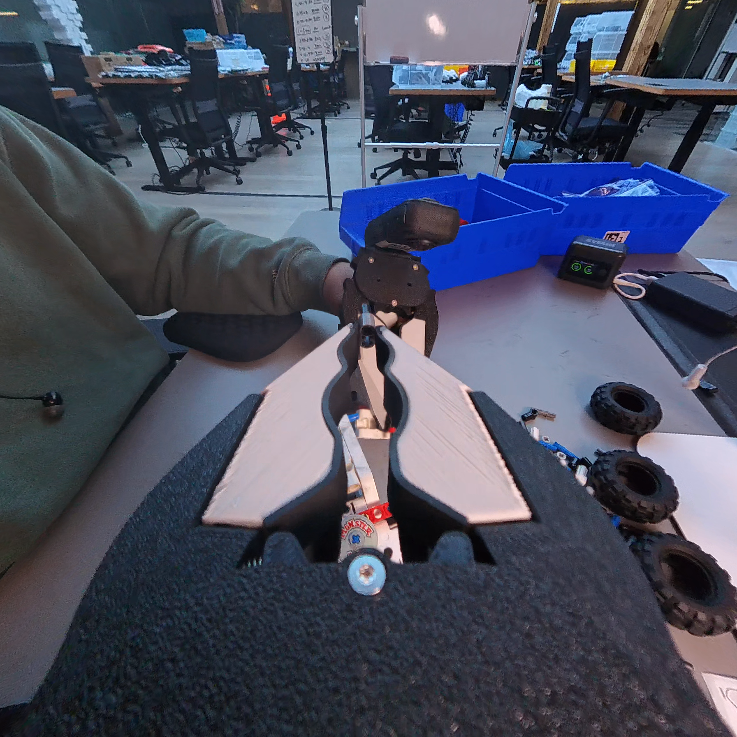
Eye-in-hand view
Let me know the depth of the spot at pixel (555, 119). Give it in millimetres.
It's about 2020 millimetres away.
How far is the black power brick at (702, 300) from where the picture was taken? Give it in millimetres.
Estimated at 428 millimetres.
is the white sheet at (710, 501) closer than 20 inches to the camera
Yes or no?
yes
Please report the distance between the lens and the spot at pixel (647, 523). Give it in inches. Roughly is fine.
About 10 inches from the camera.
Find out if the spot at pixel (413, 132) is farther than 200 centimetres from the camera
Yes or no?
yes
